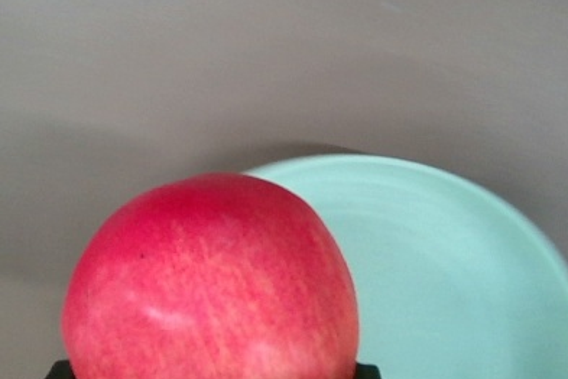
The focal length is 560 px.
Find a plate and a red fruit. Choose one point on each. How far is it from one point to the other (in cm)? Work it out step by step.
Plate: pixel (477, 334), depth ≈ 27.7 cm
Red fruit: pixel (211, 308), depth ≈ 11.6 cm
Offset across the image ≈ 12.9 cm
Depth offset = 27.7 − 11.6 = 16.1 cm
Distance = √(offset across the image² + depth offset²) = √(12.9² + 16.1²) = 20.6 cm
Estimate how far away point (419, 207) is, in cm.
25.7
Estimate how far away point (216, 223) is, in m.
0.12
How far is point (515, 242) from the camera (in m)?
0.26
